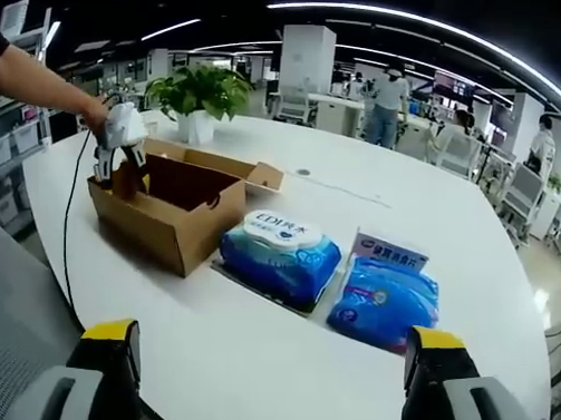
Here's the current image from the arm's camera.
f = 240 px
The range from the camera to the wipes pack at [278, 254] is 27.5 centimeters.
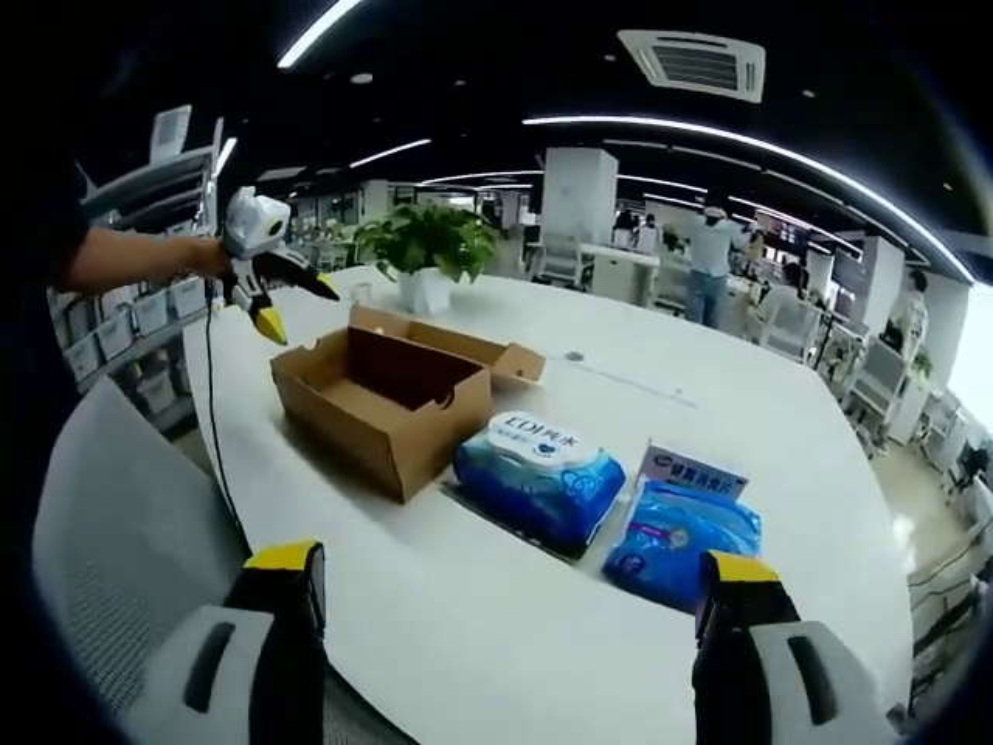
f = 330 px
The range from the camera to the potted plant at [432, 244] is 71.7 centimeters.
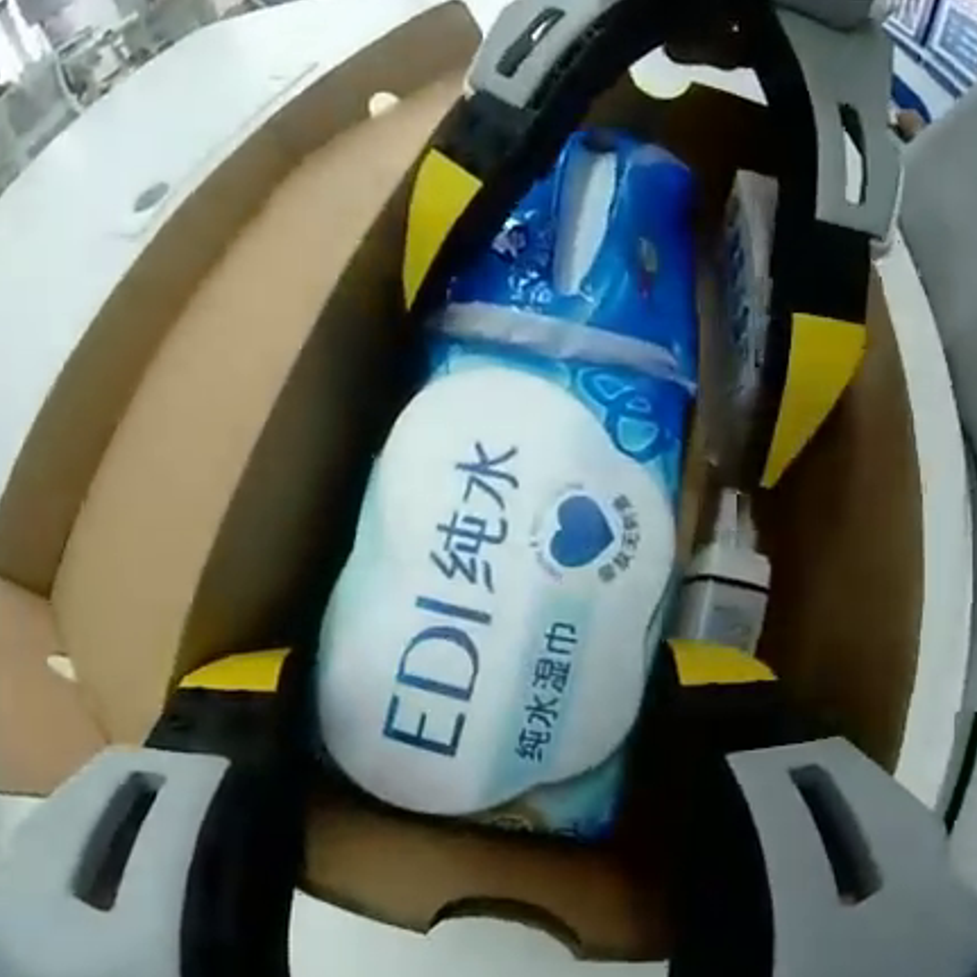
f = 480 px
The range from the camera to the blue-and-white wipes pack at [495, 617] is 10.1 centimeters.
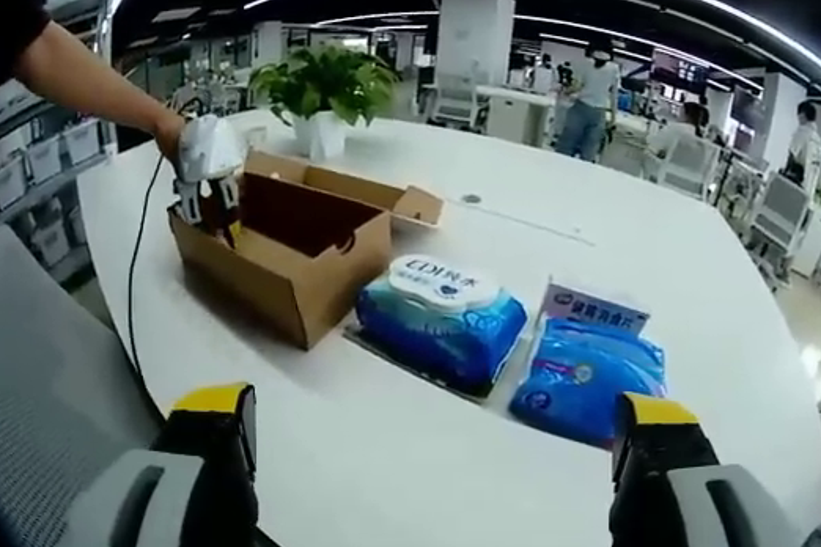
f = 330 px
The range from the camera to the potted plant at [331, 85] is 71.0 centimeters.
